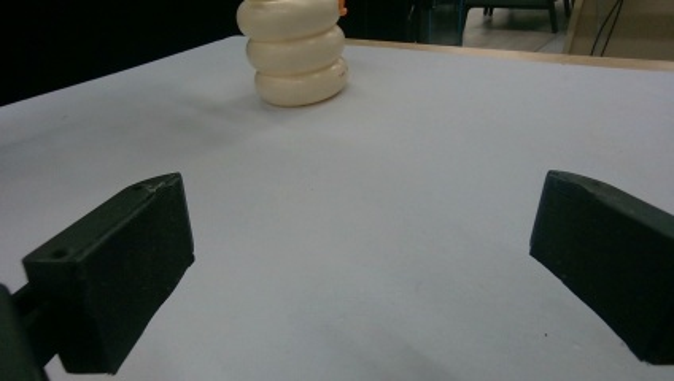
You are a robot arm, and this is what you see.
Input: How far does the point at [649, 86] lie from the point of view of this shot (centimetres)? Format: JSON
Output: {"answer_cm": 28.6}
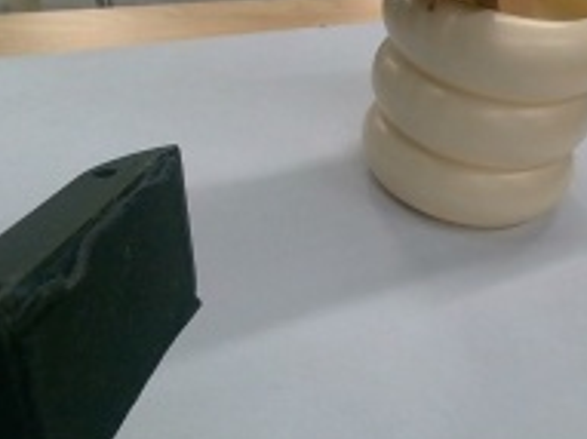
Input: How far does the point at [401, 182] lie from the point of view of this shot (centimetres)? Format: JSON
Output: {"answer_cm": 29.5}
